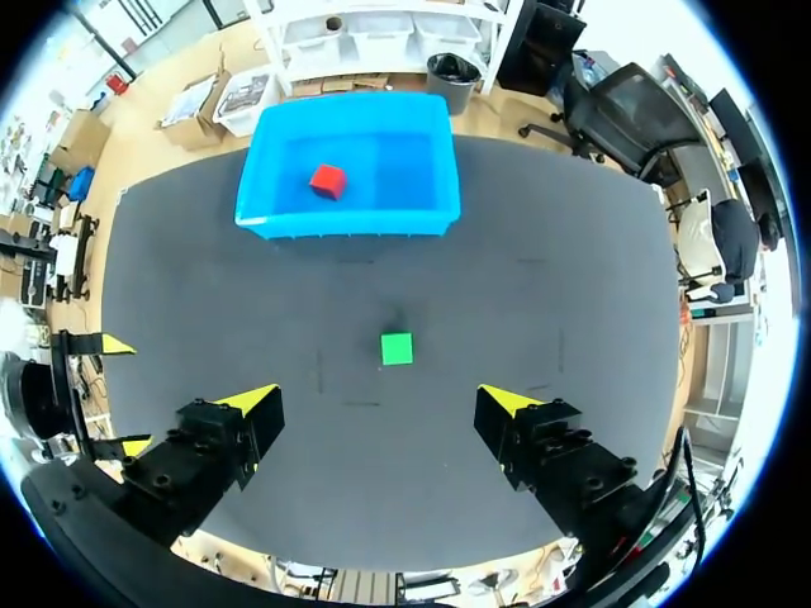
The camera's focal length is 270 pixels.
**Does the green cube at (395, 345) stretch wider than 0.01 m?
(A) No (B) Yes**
B

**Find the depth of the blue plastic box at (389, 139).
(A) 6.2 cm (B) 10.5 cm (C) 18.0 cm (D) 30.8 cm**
D

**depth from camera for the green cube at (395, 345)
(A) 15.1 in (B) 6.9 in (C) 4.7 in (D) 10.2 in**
D

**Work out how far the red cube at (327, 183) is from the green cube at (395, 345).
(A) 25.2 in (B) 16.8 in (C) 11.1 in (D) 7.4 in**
D

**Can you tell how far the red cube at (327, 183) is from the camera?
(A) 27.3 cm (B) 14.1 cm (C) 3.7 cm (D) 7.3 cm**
A

